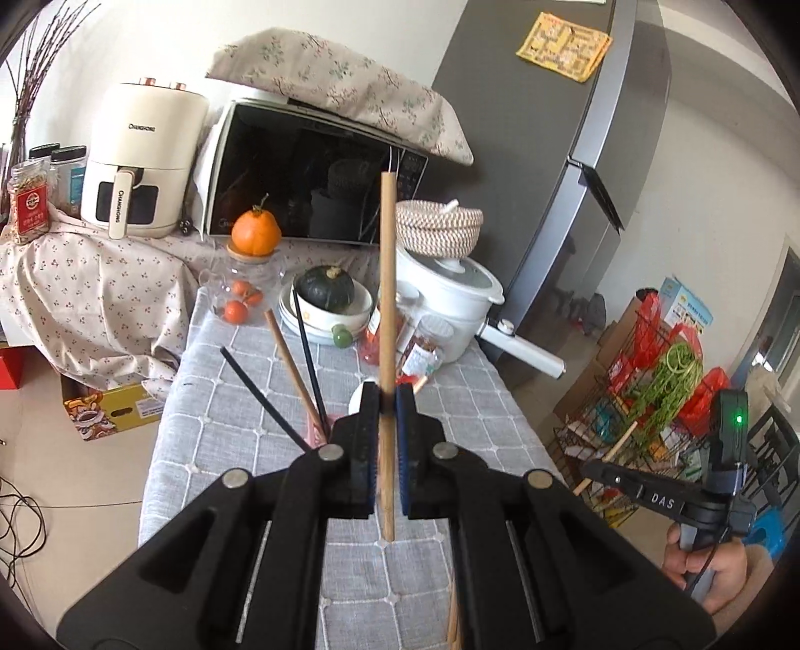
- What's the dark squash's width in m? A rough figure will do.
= 0.10
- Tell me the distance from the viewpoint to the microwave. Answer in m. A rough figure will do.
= 0.51
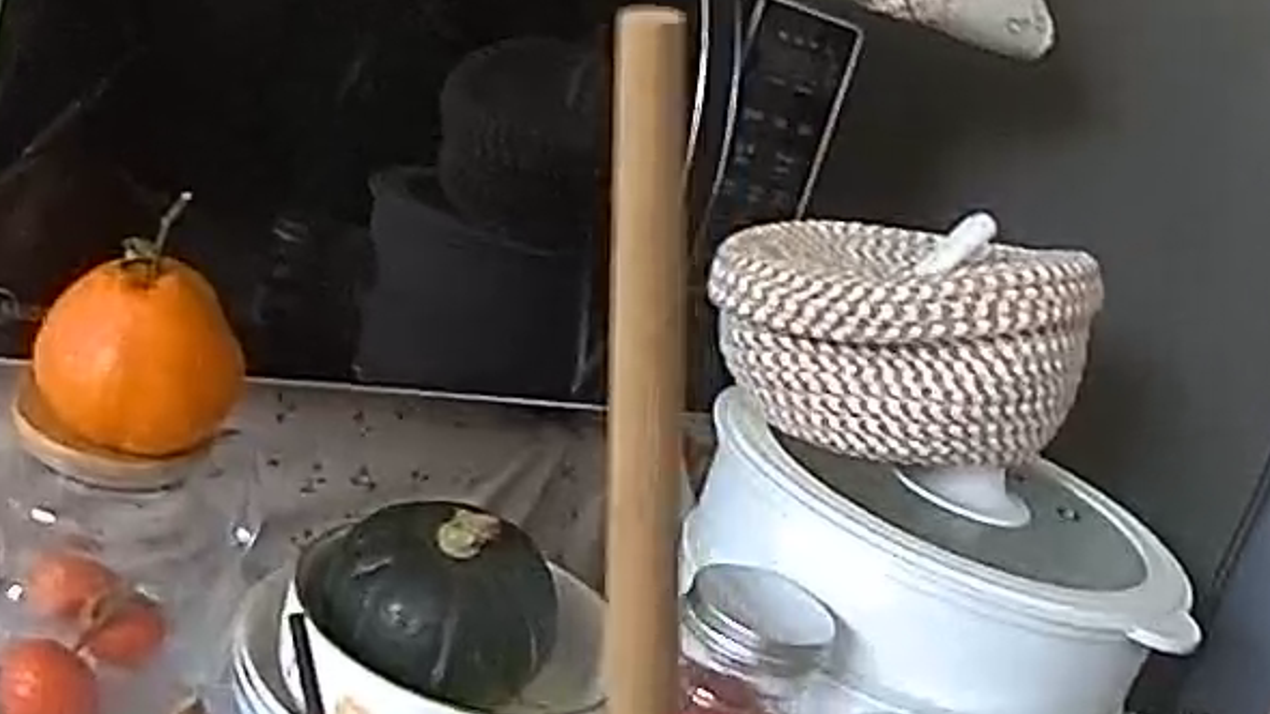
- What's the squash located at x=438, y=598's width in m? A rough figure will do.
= 0.10
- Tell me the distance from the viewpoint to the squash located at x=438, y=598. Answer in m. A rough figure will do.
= 0.52
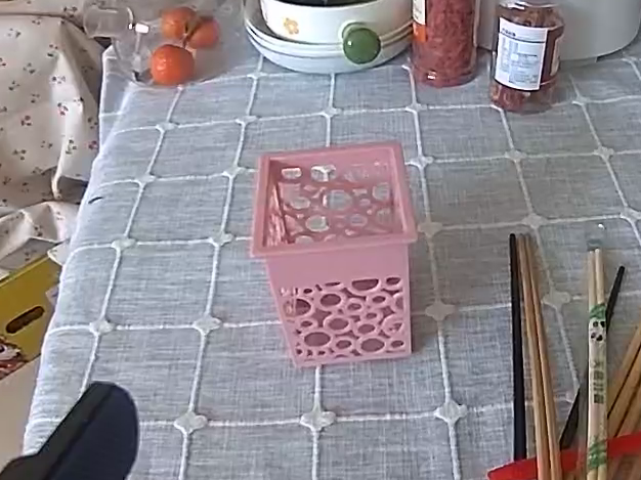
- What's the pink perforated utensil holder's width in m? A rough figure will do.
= 0.07
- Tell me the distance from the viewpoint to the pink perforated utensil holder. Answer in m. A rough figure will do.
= 0.31
